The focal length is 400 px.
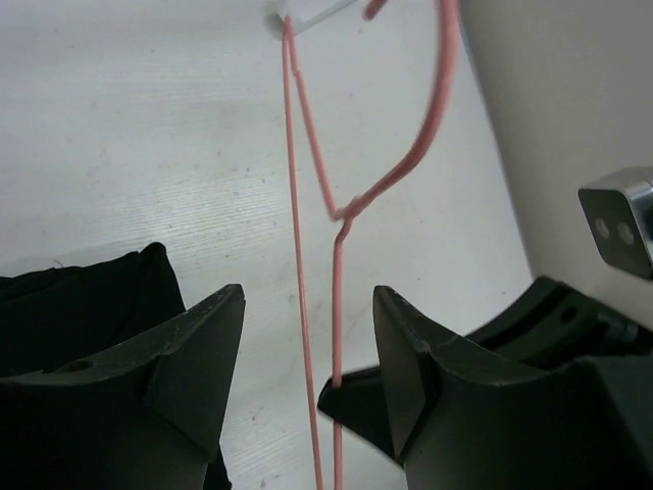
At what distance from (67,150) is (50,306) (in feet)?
0.448

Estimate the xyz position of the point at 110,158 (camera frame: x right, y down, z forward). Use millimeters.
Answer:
(-188, -79, 341)

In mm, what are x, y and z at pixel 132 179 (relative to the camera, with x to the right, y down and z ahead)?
(-173, -63, 347)

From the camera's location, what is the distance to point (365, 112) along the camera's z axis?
0.478 m

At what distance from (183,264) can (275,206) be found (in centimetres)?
10.8

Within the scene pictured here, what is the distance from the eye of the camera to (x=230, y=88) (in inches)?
15.79

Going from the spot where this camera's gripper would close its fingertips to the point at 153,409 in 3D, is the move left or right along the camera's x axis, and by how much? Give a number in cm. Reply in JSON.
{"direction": "left", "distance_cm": 2.6}

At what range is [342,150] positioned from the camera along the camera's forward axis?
0.455 metres

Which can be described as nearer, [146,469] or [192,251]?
[146,469]

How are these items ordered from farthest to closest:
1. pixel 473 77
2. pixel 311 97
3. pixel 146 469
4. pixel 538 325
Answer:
1. pixel 473 77
2. pixel 311 97
3. pixel 538 325
4. pixel 146 469

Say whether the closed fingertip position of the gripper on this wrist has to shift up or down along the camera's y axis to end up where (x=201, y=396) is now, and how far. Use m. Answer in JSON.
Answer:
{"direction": "down", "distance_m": 0.020}

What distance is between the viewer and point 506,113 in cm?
59.6

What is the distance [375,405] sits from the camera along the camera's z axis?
17.8 centimetres

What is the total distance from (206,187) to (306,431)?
256mm

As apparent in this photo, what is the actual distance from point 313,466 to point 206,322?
34.8 centimetres

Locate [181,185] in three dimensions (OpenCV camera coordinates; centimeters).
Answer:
(-13.6, -6.0, 36.6)

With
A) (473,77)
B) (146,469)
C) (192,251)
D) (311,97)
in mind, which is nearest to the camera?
(146,469)

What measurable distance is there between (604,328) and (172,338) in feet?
0.475

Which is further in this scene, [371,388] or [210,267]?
[210,267]

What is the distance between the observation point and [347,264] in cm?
43.9

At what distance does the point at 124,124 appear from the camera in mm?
350

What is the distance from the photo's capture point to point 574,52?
1.655ft

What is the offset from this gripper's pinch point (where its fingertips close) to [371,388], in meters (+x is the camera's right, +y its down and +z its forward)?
(0.025, 0.045, 0.028)

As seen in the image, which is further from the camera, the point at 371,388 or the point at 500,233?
the point at 500,233

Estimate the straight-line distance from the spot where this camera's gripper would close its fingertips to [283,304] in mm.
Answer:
255

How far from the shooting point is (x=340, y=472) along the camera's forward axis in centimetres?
39.5

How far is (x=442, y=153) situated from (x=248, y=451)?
420 mm
